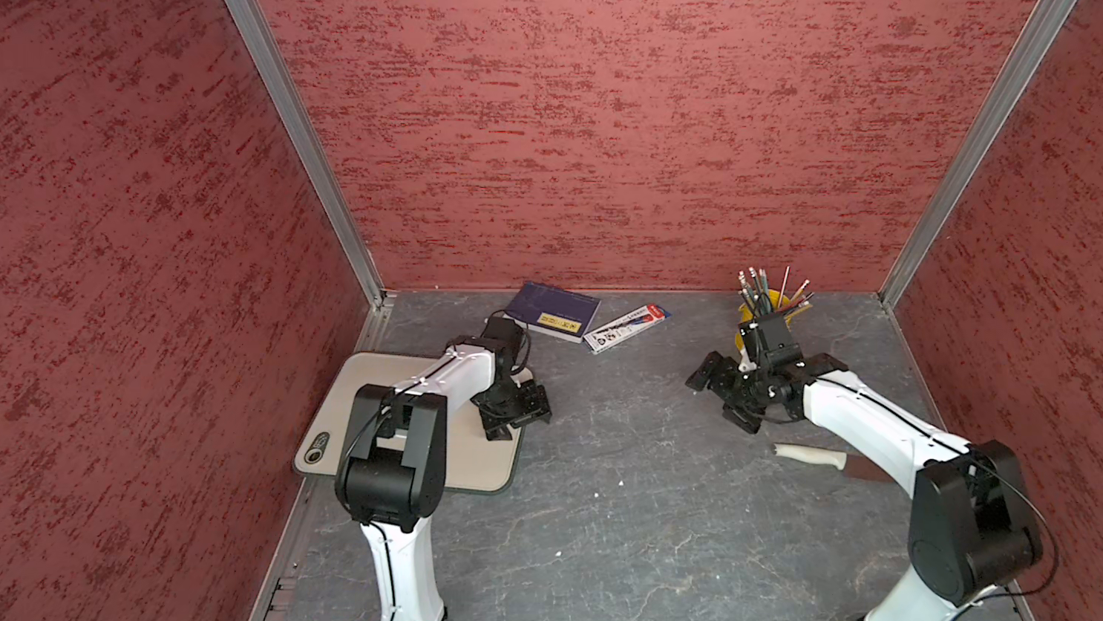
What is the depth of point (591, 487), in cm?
93.9
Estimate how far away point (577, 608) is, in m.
0.814
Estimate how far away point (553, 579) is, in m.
0.843
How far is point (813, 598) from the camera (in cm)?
82.7
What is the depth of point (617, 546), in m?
0.874
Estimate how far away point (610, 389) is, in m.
1.066
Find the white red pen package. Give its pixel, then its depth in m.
(639, 320), 1.162 m
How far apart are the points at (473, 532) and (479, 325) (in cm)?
45.8
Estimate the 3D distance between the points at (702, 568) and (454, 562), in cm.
39.5
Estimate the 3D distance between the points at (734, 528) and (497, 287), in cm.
74.2
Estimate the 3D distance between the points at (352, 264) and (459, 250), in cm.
23.0
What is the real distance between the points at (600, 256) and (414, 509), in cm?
77.2
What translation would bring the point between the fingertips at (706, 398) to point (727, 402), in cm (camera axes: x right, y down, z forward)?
1.3, -0.5, -10.2
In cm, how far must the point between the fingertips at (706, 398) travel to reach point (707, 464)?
13.2
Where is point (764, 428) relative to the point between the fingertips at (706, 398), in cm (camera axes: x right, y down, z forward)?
12.5, 6.5, 9.0
